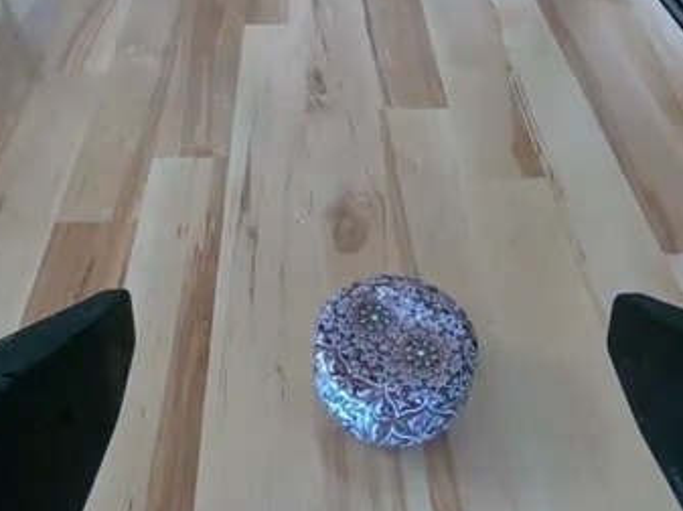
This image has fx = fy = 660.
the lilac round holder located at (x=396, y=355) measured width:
6 centimeters
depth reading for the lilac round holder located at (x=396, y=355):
24 centimeters
